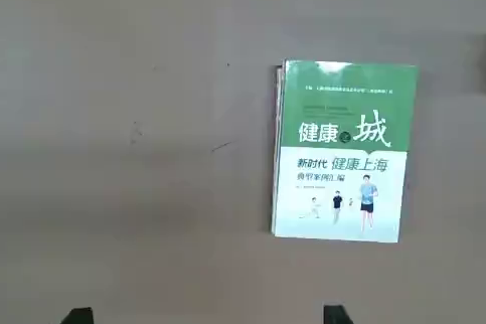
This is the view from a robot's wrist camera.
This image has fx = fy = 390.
how much left or right till im lined up with the green-and-white book
In m, please. Reply in plain English. Answer: Approximately 0.153 m to the right.
how much further forward from fingertips to the green-and-white book
In m, please. Reply in plain English. Answer: 0.376 m forward.
